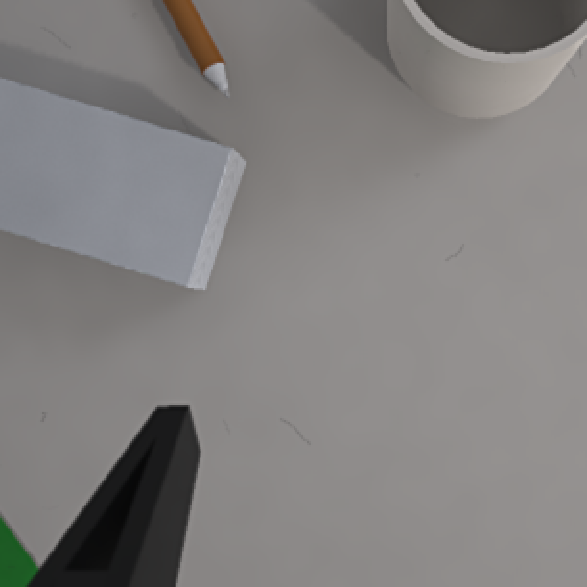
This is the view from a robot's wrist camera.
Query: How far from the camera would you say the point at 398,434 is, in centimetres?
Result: It's 33.0 cm away.
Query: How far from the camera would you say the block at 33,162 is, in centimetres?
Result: It's 31.2 cm away.
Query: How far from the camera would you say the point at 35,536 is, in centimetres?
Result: It's 34.2 cm away.
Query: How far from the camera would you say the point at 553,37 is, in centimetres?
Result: It's 32.3 cm away.
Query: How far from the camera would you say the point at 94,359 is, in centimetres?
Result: It's 34.1 cm away.
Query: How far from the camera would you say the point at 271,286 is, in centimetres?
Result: It's 33.5 cm away.
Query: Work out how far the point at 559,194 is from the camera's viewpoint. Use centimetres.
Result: 32.6 cm or so.
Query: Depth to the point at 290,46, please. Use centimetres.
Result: I'd say 33.6 cm.
